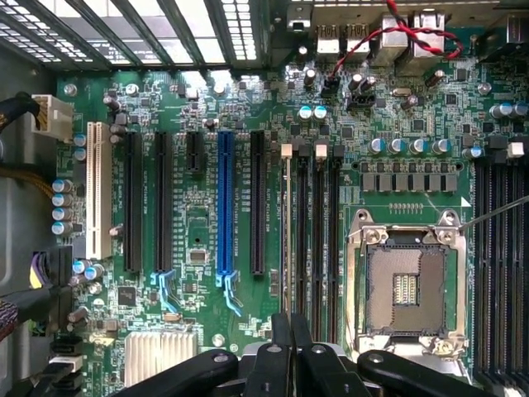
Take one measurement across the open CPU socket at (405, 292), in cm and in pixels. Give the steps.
Physical span ≈ 7.6 cm
Opposite edges: (347, 292), (465, 292)
Span in the image = 465 − 347 = 118 px
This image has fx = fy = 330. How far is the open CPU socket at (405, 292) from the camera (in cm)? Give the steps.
Depth = focal length × physical span ÷ span in the image = 330 × 7.6 ÷ 118 = 21.3 cm
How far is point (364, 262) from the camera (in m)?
0.210
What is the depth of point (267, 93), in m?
0.214
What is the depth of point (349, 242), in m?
0.208
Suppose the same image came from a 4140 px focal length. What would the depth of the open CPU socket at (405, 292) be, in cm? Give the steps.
Depth = focal length × physical span ÷ span in the image = 4140 × 7.6 ÷ 118 = 266.6 cm
